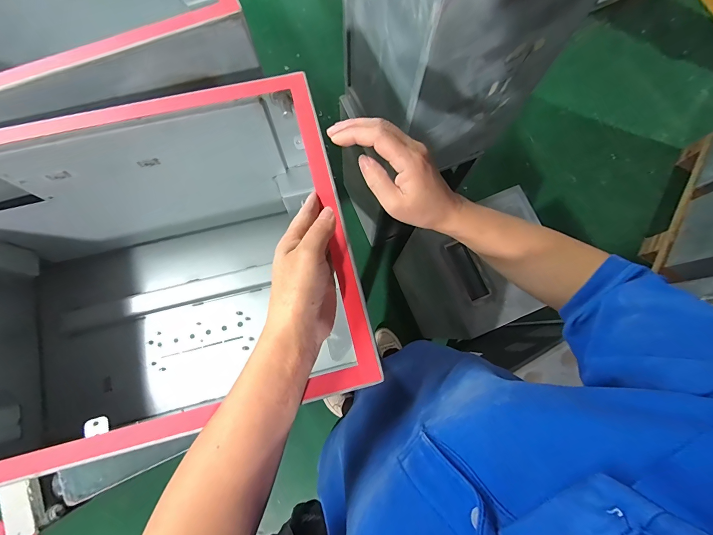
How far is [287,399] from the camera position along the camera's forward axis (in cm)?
22.4

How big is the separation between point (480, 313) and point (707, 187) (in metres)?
1.27

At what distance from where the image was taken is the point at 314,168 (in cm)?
30.3

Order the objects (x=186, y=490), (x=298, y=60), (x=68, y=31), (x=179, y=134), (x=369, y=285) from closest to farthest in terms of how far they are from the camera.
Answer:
1. (x=186, y=490)
2. (x=179, y=134)
3. (x=68, y=31)
4. (x=369, y=285)
5. (x=298, y=60)

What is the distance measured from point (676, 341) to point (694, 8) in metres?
2.47

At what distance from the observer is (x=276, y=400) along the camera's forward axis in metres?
0.22

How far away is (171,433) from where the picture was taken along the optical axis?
257 mm

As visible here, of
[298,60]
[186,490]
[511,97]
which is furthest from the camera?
[298,60]

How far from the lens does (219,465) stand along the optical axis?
0.20 metres

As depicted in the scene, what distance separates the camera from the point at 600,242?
4.776ft

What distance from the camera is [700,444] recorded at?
165 mm

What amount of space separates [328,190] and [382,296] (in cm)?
100.7

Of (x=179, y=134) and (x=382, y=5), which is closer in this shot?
(x=179, y=134)

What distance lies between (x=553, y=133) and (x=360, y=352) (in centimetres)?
155.0

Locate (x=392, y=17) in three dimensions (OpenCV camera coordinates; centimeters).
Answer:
(5.9, -40.7, 53.4)

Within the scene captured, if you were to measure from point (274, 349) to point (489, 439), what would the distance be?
0.15 metres

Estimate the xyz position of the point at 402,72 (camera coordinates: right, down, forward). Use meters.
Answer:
(0.082, -0.342, 0.576)

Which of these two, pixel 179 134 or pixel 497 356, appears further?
pixel 497 356

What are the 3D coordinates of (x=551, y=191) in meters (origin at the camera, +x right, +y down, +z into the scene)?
(0.867, -0.339, 1.460)

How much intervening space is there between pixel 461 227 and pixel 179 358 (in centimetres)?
50.7

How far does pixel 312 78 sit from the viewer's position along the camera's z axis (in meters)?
1.55

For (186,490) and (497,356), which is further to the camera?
(497,356)

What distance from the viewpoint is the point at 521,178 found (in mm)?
1471
